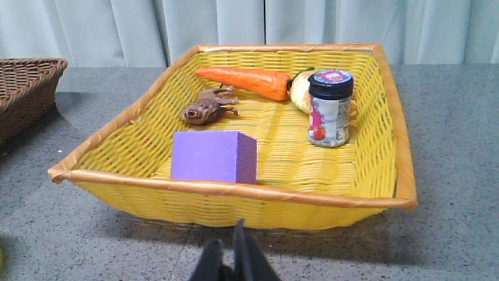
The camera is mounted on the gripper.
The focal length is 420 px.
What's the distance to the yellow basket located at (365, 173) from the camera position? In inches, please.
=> ~16.0 inches
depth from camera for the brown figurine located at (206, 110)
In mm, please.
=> ~549 millimetres
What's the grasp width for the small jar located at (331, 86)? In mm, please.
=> ~41 millimetres
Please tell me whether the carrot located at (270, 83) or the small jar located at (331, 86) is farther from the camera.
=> the carrot
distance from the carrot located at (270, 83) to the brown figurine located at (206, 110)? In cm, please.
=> ~10.7 centimetres
